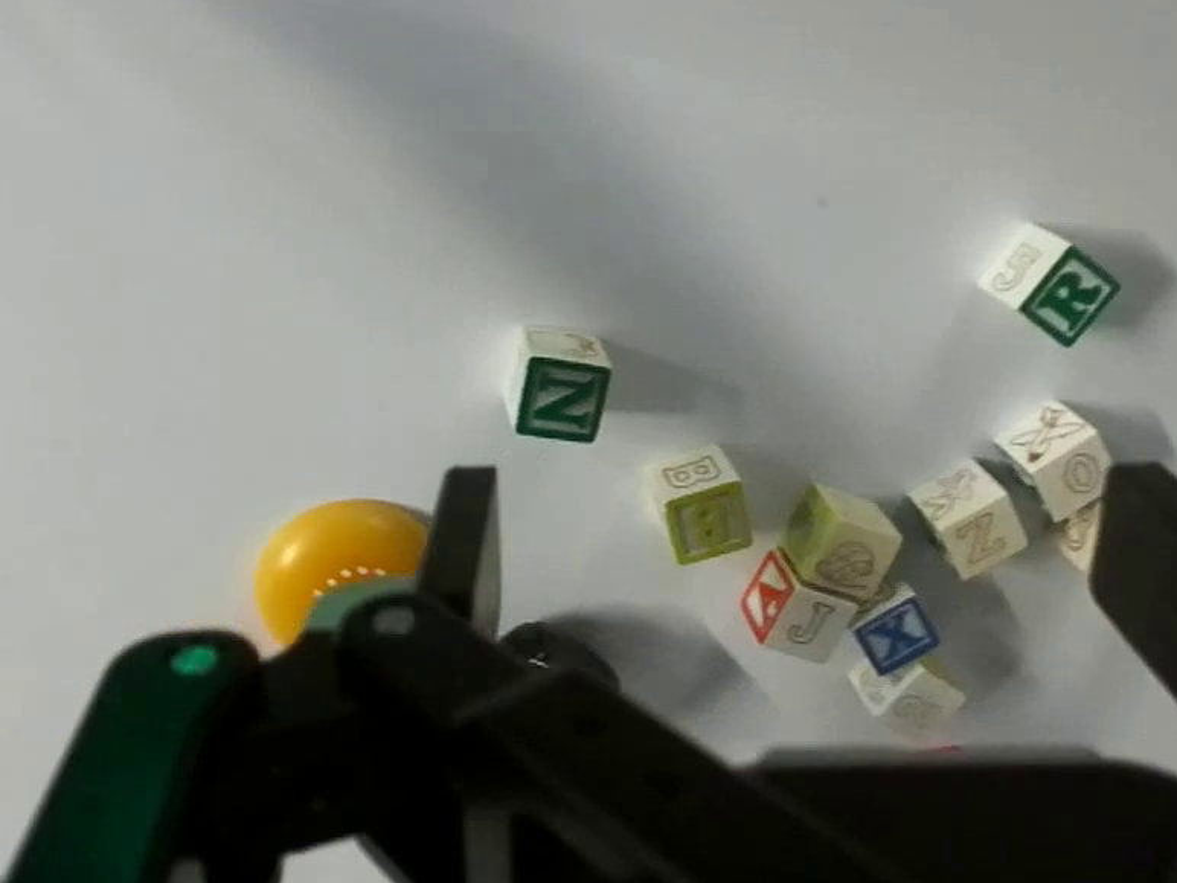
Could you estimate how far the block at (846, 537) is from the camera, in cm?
42.7
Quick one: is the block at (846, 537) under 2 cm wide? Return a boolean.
False
